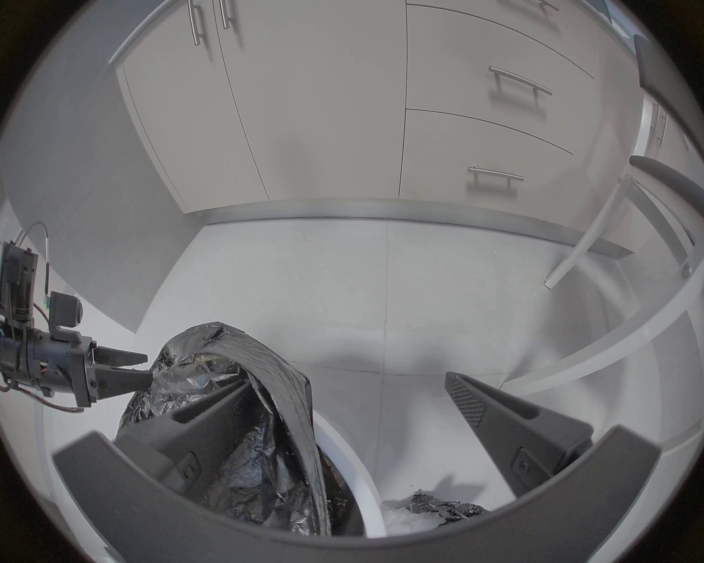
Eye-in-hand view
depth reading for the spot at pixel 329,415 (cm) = 29.7
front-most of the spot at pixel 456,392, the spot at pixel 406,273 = spot at pixel 456,392
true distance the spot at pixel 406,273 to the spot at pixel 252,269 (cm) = 43.1
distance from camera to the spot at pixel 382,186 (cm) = 45.3
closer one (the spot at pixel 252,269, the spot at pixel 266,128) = spot at pixel 266,128
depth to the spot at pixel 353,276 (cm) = 47.5
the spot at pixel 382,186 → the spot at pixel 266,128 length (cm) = 32.0
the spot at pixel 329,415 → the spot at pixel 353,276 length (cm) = 31.3
